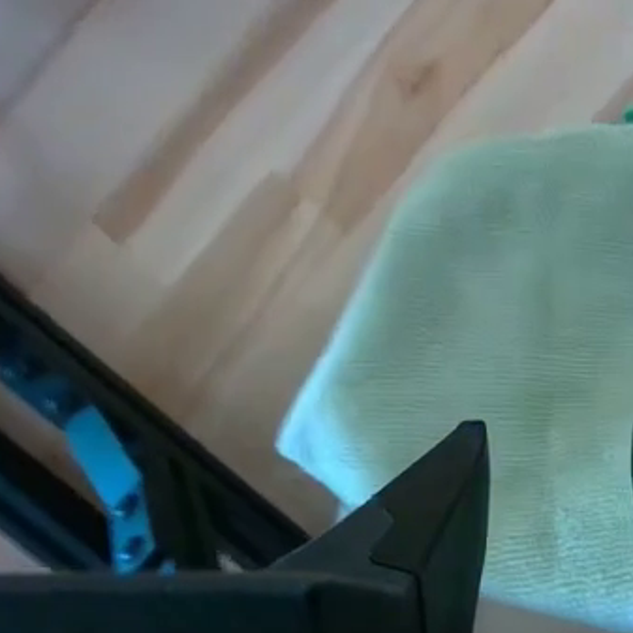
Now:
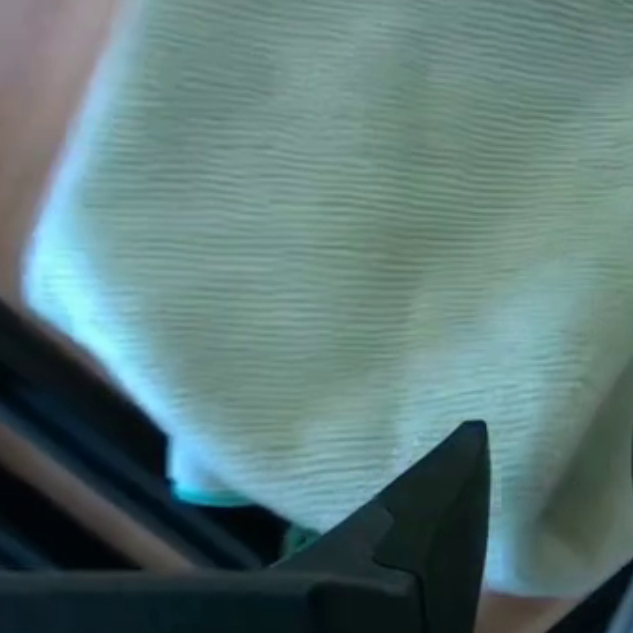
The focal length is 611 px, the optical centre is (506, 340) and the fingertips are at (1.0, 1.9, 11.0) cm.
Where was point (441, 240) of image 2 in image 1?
[565, 397]
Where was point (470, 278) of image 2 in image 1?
[585, 423]
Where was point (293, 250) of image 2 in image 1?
[473, 409]
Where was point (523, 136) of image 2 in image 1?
[613, 326]
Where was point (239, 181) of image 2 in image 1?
[439, 364]
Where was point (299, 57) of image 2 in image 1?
[476, 284]
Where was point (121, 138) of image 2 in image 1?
[367, 339]
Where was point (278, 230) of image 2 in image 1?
[463, 396]
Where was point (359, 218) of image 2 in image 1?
[514, 386]
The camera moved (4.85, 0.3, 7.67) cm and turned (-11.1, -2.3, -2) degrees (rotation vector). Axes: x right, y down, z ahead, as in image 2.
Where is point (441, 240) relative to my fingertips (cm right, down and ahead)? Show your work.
In image 1: (565, 397)
Lens distortion: small
Corrected for the turn = (565, 397) rotated by (11.1, 2.3, 2) degrees = (590, 281)
Parallax in x = 590 - 441 = 149 px
Pixels from centre = 590 - 506 = 84 px
Depth = (focal length × move right - pixels from centre × move ahead) / parallax = (611 × 4.85 - 84 × 7.67) / 149 = (2963.35 - 644.28) / 149 = 2319.07 / 149 = 15.6 cm
Right of the camera = (x - centre x) × depth / focal length = (441 - 506) × 15.6 / 611 = -1.7 cm
Down from the camera = (y - centre y) × depth / focal length = (240 - 340) × 15.6 / 611 = -2.6 cm
Offset = (right, down, depth) - fingertips = (-1.7, -2.6, 15.6) - (1.0, 1.9, 11.0) = (-2.7, -4.5, 4.6) cm
Between the fingers? no
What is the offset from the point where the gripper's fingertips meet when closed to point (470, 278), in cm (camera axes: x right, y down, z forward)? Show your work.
In image 1: (585, 423)
Lens distortion: small
Corrected for the turn = (585, 423) rotated by (11.1, 2.3, 2) degrees = (609, 307)
Parallax in x = 609 - 470 = 139 px
Pixels from centre = 609 - 506 = 103 px
Depth = (focal length × move right - pixels from centre × move ahead) / parallax = (611 × 4.85 - 103 × 7.67) / 139 = (2963.35 - 790.01) / 139 = 2173.34 / 139 = 15.6 cm
Right of the camera = (x - centre x) × depth / focal length = (470 - 506) × 15.6 / 611 = -0.9 cm
Down from the camera = (y - centre y) × depth / focal length = (278 - 340) × 15.6 / 611 = -1.6 cm
Offset = (right, down, depth) - fingertips = (-0.9, -1.6, 15.6) - (1.0, 1.9, 11.0) = (-1.9, -3.5, 4.6) cm
Between the fingers? no
